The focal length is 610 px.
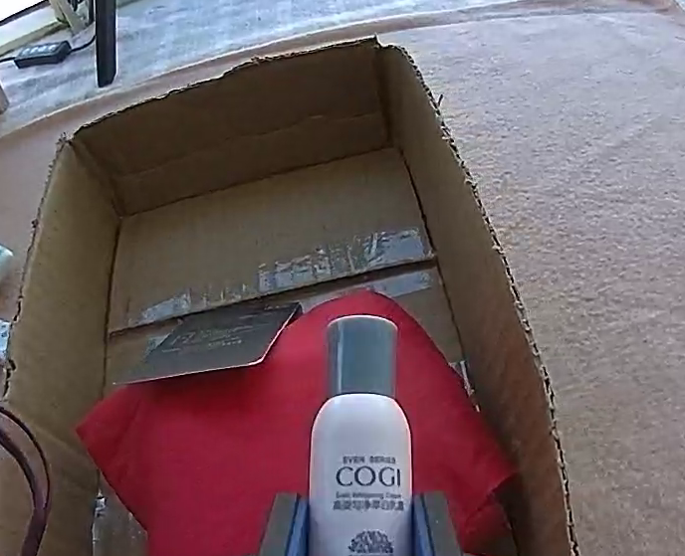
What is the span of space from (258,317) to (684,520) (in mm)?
174

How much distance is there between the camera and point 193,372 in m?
0.174

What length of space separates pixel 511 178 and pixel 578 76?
10.1 cm

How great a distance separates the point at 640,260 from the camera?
247mm

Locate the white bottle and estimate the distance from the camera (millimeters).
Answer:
[360, 525], 107 millimeters

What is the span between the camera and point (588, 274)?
248 millimetres

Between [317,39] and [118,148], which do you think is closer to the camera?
[118,148]

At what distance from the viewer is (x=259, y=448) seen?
0.170m

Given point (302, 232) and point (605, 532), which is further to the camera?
point (302, 232)

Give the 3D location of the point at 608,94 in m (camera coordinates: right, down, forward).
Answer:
(0.149, -0.108, 0.316)

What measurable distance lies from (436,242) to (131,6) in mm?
439

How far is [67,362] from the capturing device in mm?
235

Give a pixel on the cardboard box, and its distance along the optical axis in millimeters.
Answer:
(510, 299), 174 millimeters

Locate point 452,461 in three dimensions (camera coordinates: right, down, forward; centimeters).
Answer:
(3.2, 5.2, 16.9)

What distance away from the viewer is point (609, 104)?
0.311m

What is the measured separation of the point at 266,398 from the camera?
7.16 inches

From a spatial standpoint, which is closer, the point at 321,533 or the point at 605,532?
the point at 321,533

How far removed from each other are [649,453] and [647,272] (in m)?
0.084

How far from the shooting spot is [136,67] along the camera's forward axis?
0.445m
